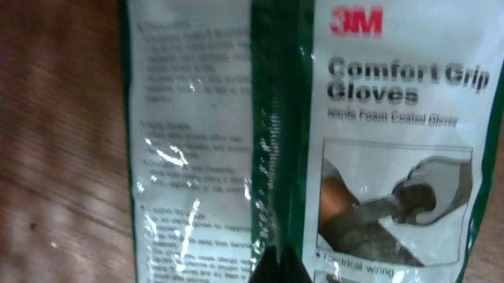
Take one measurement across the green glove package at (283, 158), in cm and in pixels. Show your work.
Physical span ≈ 13.4 cm
Edges: (130, 158), (494, 158)
Span in pixels = 494 - 130 = 364 px
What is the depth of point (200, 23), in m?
0.10
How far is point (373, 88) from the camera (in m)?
0.09
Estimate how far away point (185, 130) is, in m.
0.10
